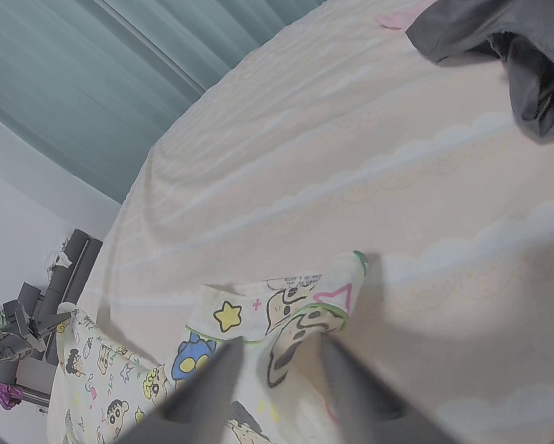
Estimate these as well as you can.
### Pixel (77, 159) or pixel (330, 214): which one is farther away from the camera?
pixel (77, 159)

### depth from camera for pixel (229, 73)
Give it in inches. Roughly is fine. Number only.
34

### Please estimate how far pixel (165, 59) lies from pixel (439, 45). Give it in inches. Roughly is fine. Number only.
56

